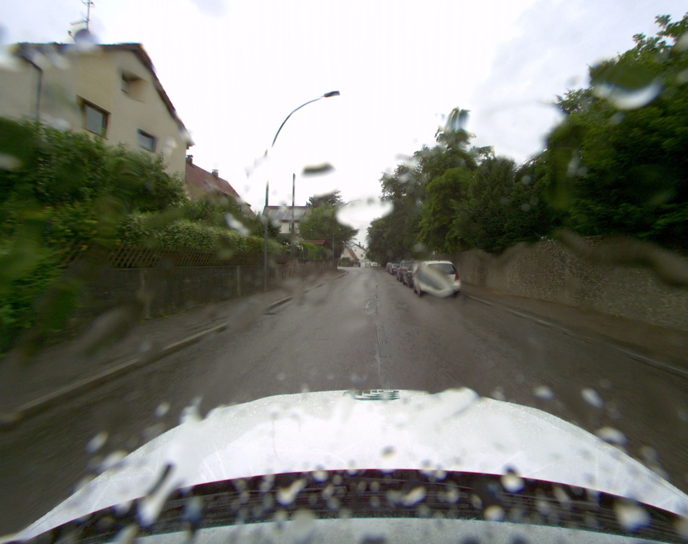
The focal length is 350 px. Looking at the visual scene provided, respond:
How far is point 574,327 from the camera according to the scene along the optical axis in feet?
23.0

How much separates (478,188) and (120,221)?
1427 centimetres

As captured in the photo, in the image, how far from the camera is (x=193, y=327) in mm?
8348

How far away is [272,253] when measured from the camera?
20.6m

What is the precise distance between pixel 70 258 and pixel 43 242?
57 centimetres

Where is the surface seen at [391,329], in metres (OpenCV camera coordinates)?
(1.09, 1.27, 7.81)

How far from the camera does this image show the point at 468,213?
54.2 feet

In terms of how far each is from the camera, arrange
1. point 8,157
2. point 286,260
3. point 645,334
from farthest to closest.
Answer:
point 286,260 > point 8,157 > point 645,334

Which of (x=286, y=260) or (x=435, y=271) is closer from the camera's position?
(x=435, y=271)

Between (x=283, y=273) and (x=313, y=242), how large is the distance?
2068 cm

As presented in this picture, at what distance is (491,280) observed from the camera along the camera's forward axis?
1810cm

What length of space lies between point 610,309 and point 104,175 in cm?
1313

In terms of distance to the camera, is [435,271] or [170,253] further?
[435,271]

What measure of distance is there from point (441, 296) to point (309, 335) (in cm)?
898

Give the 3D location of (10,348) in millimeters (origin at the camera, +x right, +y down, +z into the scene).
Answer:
(-5121, 1147, 5734)

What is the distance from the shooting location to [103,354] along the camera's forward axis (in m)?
5.84

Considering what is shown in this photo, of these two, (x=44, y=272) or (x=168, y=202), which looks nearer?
(x=44, y=272)

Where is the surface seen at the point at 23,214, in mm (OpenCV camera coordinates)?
(-6466, -1164, 7416)

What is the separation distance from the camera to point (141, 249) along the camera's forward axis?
897cm

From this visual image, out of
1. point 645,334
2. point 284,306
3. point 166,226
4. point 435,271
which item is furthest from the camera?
point 435,271

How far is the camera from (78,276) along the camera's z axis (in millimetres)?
7092

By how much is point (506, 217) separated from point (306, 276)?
18444 mm

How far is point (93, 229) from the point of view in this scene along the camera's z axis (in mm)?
7438
